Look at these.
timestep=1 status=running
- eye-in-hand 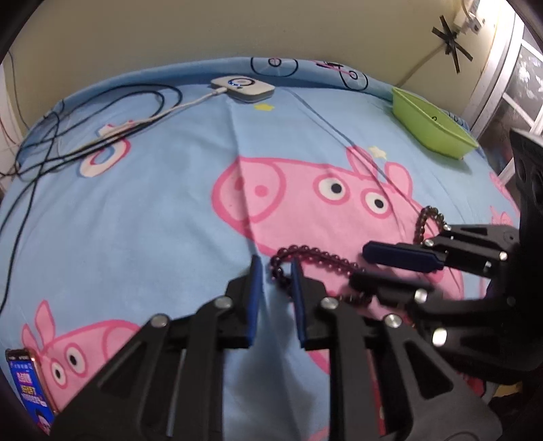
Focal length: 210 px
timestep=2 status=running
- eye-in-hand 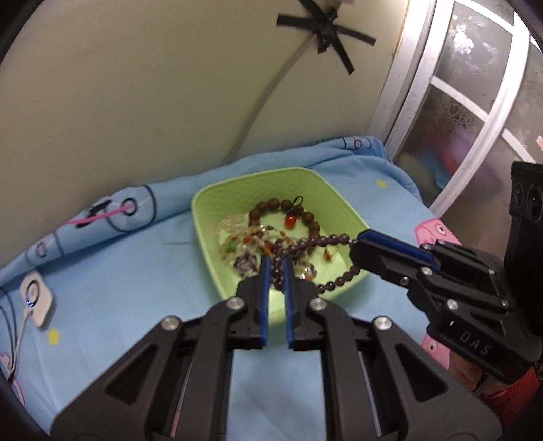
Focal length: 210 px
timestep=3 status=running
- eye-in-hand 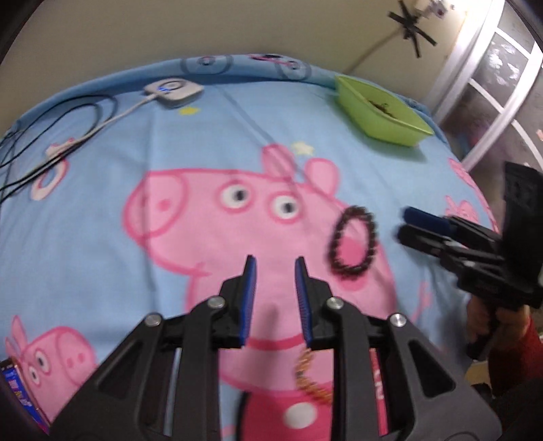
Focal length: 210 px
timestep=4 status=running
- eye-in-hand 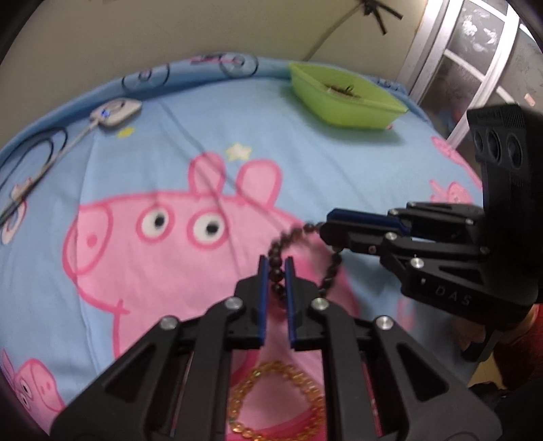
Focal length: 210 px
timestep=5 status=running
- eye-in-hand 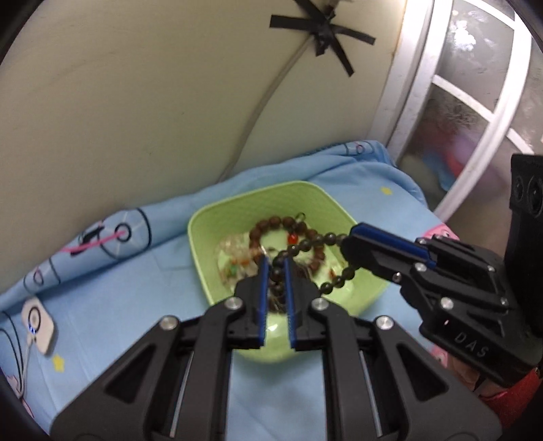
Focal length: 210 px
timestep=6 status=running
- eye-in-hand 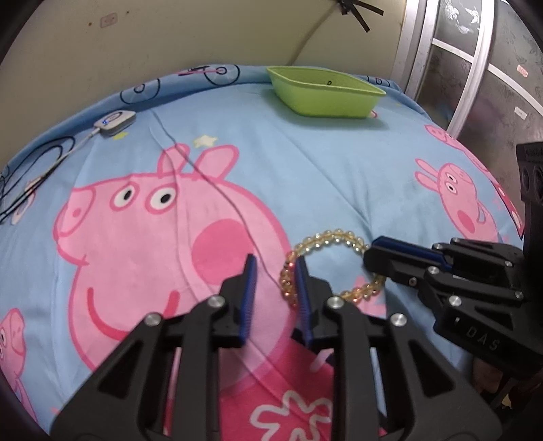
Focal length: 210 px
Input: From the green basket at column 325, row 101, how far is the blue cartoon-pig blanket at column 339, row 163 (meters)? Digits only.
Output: 0.114
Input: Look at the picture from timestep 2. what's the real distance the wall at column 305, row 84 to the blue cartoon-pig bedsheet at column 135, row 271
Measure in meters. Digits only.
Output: 0.349
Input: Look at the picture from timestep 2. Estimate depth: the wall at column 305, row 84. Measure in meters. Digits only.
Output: 0.279
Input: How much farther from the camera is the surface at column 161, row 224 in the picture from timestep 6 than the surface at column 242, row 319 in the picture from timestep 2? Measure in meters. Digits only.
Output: 0.068
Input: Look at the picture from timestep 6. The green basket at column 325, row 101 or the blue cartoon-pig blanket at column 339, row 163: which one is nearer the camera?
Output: blue cartoon-pig blanket
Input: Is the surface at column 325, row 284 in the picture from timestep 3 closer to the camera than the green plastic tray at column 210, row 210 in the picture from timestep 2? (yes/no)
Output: yes
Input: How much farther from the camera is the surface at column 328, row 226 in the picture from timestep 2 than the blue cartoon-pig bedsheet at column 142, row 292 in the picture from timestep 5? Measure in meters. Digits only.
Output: 0.083
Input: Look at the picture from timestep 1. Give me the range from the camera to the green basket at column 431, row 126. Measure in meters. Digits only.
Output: 0.239
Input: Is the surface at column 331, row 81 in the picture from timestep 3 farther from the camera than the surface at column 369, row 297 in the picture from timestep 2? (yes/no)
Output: yes
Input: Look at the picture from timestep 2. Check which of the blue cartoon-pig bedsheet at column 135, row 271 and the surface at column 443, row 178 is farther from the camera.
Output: surface at column 443, row 178
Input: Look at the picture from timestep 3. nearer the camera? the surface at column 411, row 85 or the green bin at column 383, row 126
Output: green bin at column 383, row 126
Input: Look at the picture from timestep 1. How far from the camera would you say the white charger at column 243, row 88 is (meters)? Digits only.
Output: 0.256
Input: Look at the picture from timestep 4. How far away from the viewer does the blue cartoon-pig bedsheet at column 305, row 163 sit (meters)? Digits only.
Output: 0.209
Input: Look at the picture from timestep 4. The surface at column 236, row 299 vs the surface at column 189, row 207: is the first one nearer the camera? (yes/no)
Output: yes
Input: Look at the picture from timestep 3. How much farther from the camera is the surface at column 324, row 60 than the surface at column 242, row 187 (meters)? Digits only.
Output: 0.163
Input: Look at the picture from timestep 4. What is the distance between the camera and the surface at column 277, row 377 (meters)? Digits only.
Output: 0.100
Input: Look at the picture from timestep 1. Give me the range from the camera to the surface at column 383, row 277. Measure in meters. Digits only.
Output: 0.106
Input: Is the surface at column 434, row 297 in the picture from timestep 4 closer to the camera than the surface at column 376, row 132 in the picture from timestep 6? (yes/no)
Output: yes
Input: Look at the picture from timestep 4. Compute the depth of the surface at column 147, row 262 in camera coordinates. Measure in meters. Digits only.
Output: 0.126
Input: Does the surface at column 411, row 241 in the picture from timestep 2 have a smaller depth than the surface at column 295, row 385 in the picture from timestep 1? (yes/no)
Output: no
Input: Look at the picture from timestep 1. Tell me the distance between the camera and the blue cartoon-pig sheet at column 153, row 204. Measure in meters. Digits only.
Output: 0.143
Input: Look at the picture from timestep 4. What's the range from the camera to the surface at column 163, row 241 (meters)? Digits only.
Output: 0.138
